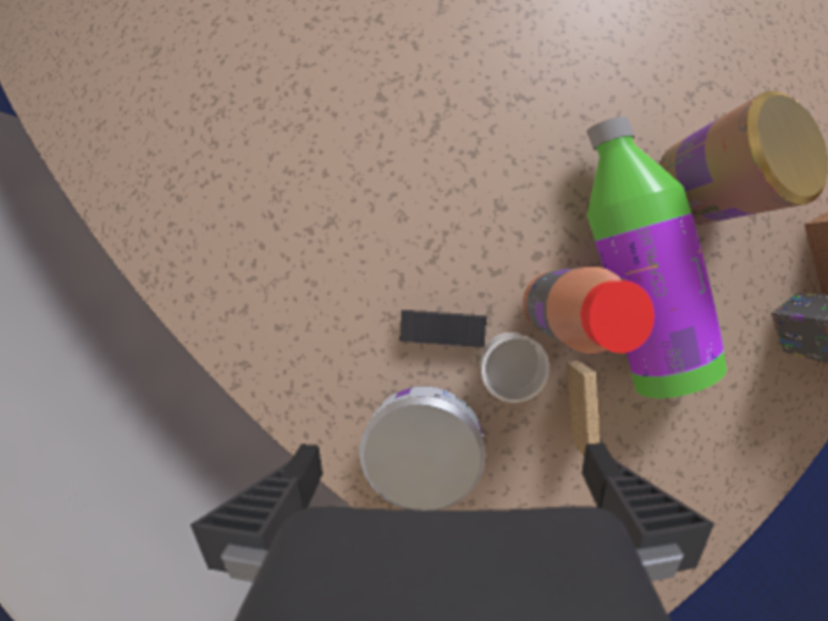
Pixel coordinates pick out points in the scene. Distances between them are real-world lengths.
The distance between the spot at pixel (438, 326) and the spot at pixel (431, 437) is 7 cm.
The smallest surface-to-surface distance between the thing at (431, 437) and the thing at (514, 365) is 2 cm.
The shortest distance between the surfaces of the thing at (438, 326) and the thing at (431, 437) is 3 cm.
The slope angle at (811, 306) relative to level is 90 deg.
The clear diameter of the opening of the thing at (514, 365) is 4 cm.
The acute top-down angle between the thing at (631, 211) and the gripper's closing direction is 72 deg.
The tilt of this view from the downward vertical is 6 deg.
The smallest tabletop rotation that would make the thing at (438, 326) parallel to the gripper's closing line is 4 deg.
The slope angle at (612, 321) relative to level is 0 deg.
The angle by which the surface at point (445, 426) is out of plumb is 90 deg.
